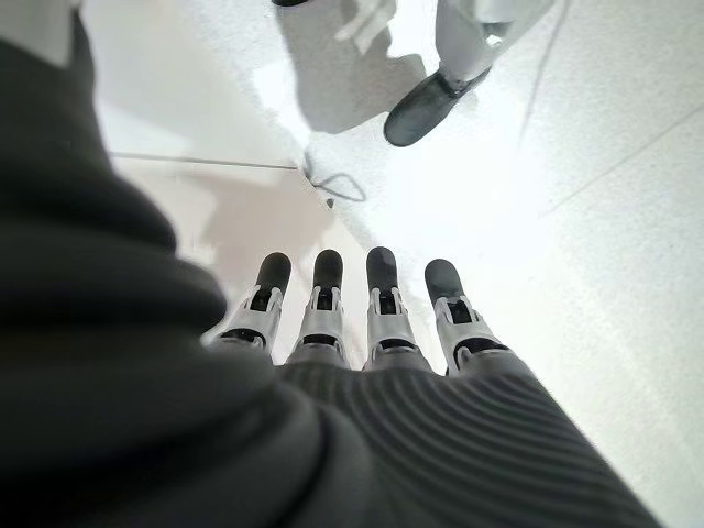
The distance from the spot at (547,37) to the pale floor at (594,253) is 32.7 centimetres.
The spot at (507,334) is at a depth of 56.1 centimetres.
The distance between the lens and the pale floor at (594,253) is 50.9 centimetres.
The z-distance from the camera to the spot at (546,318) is 54.3 centimetres.
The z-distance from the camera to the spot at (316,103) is 52.9 centimetres.
